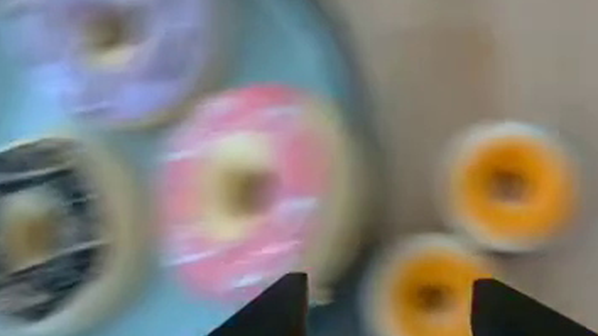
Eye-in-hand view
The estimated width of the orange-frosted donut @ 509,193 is 5 centimetres.
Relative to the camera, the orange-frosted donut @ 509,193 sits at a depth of 22 centimetres.
